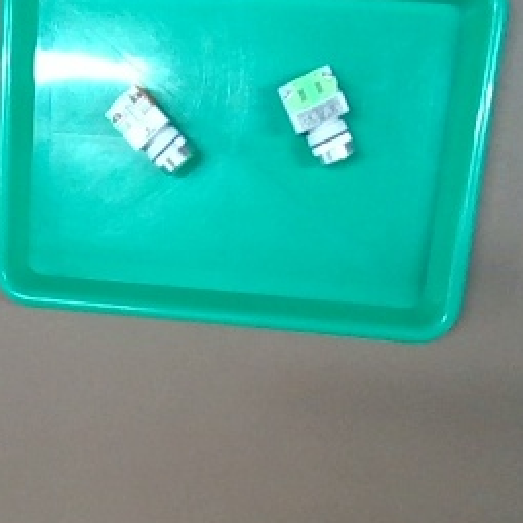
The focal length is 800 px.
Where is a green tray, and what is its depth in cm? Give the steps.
Location: (263, 234)
Opposite edges: (0, 127), (482, 155)
Size in pixels = √((482 - 0)² + (155 - 127)²) = 483 px
Actual size ≈ 33.3 cm
Distance = focal length × actual size / size in pixels = 800 × 33.3 / 483 = 55.2 cm
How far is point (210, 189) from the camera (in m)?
0.580
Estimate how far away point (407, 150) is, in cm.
56.1
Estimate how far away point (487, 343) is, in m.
0.586
